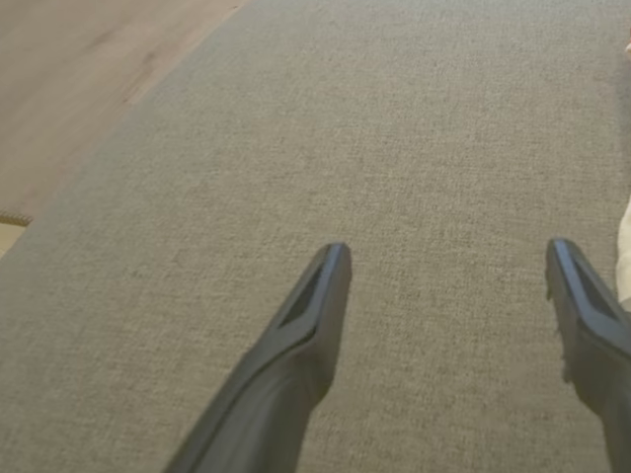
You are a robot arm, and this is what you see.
> So how far away from us is point column 292, row 409 in this picture? Measure in inches. Digits only.
3.2
> Give me the direct distance from point column 369, row 215 to point column 21, row 424. Measure in inches. Digits only.
5.1
> Kindly provide the distance between point column 557, row 80 and point column 212, row 57. Measure in inches. Digits only.
8.3
> Check the photo: how much farther is point column 607, row 8 than point column 557, row 80? Measure in inches. Digits only.
1.4
> How much larger is the depth of point column 212, row 57 than that of point column 369, row 215? Measure in inches. Digits only.
5.0
